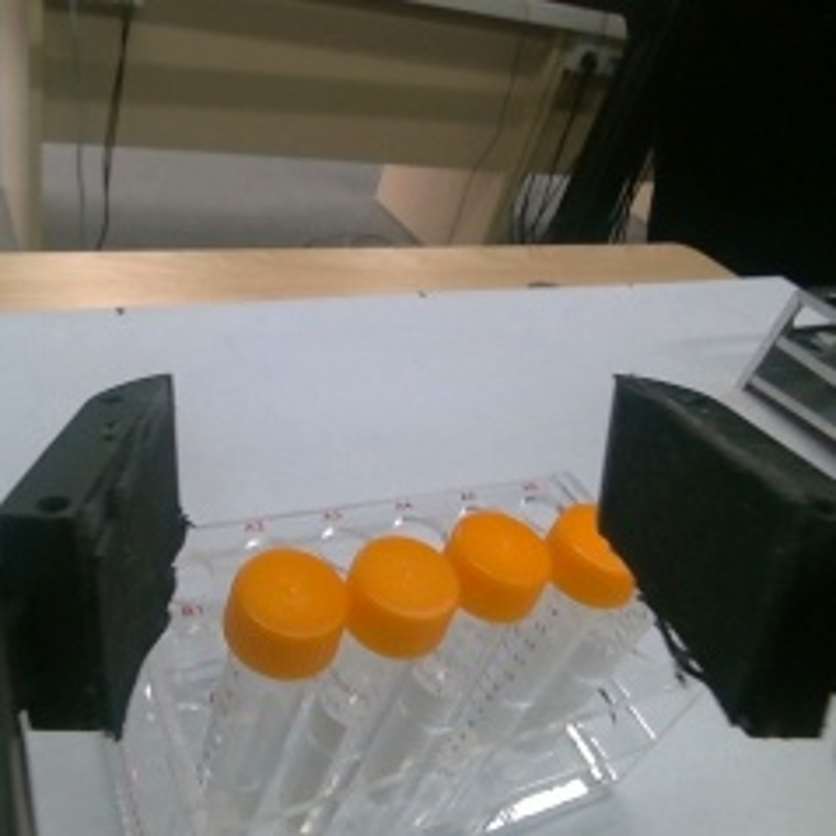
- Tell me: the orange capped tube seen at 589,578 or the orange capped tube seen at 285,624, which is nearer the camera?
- the orange capped tube seen at 285,624
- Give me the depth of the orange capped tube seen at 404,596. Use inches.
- 5 inches
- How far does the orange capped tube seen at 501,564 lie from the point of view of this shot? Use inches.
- 6 inches
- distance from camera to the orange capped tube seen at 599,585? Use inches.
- 6 inches
